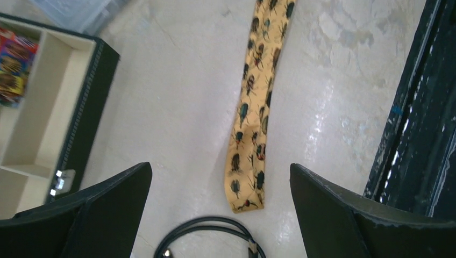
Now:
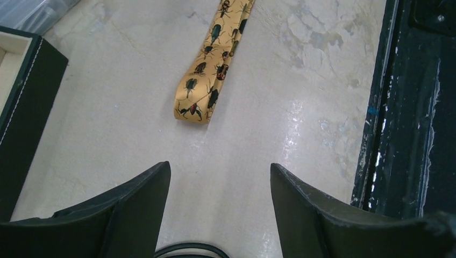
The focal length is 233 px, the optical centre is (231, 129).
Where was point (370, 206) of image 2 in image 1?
[381, 200]
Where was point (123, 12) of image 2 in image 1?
[166, 11]
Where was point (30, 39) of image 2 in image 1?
[93, 42]
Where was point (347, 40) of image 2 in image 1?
[378, 38]
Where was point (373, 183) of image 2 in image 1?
[387, 180]
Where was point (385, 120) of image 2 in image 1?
[408, 120]
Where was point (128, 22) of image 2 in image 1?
[169, 20]
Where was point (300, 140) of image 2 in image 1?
[320, 135]
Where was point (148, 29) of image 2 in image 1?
[187, 28]
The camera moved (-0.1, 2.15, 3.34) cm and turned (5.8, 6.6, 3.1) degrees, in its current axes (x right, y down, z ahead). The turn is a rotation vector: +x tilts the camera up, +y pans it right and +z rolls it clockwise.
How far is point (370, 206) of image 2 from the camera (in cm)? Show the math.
Same point in image 1: (381, 200)
Lens distortion: small
Corrected for the turn = (381, 200) rotated by (-5.8, -6.6, -3.1) degrees = (354, 214)
Parallax in x = 354 - 370 = -16 px
Pixels from centre = 354 - 231 = 123 px
Depth = (focal length * move right - pixels from centre * move ahead) / parallax = (233 * (-0.1) - 123 * 3.34) / (-16) = (-23.3 - 410.82) / (-16) = -434.12 / (-16) = 27.1 cm
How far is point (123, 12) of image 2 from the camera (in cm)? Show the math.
Same point in image 1: (166, 11)
Lens distortion: small
Corrected for the turn = (166, 11) rotated by (-5.8, -6.6, -3.1) degrees = (134, 40)
Parallax in y = 40 - 12 = 28 px
Pixels from centre = 40 - 129 = -89 px
Depth = (focal length * move down - pixels from centre * move ahead) / parallax = (233 * 2.15 - (-89) * 3.34) / 28 = (500.95 - (-297.26)) / 28 = 798.21 / 28 = 28.5 cm
